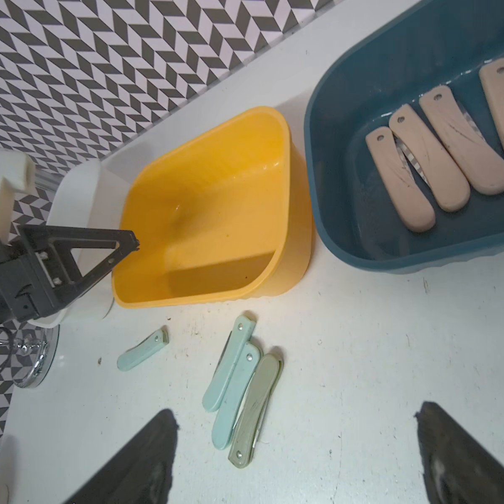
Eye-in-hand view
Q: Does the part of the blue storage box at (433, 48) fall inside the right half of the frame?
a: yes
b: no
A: a
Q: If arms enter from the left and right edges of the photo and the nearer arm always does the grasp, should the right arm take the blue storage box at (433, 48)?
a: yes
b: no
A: a
